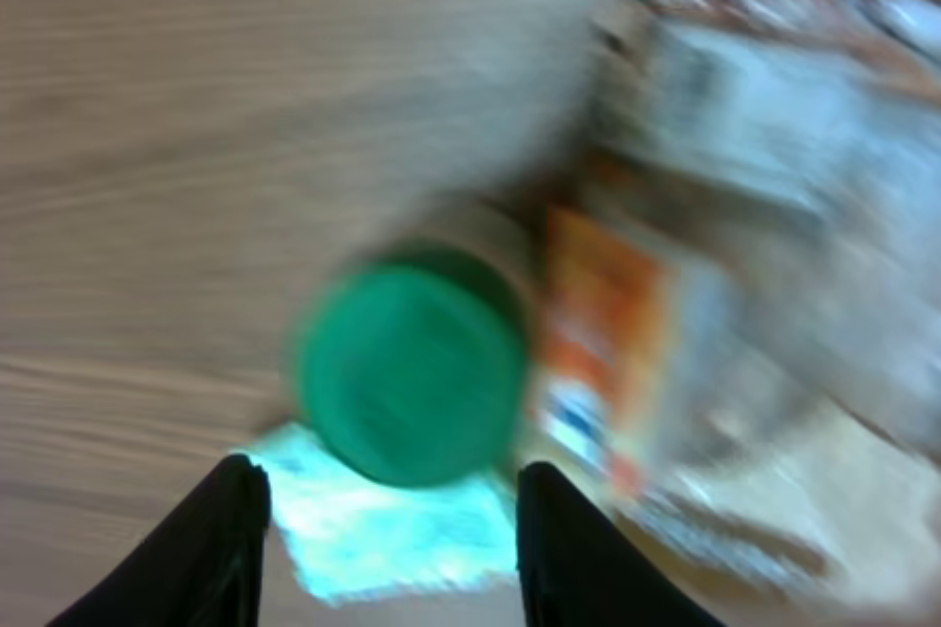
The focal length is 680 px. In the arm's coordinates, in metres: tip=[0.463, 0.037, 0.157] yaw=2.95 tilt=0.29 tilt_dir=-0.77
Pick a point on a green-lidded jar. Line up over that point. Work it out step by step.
Green-lidded jar: pixel (416, 336)
Where the gripper would land: (488, 296)
Error right in the image: about -0.018 m
Error up in the image: about -0.011 m
Image right, in the arm's axes = (cos(yaw), sin(yaw)) = (cos(2.95), sin(2.95)) = (-0.982, 0.190)
Image up, in the arm's axes = (-sin(yaw), cos(yaw)) = (-0.190, -0.982)
Move = error right * image right + error up * image up = -0.018 * (-0.982, 0.190) + (-0.011) * (-0.190, -0.982) = (0.020, 0.007) m
New position = tip + move = (0.463, 0.037) + (0.020, 0.007) = (0.483, 0.044) m
Length of the move = sqrt(0.020^2 + 0.007^2) = 0.021 m
Lined up before the move (within 0.02 m)? 0.021 >= 0.02, so no
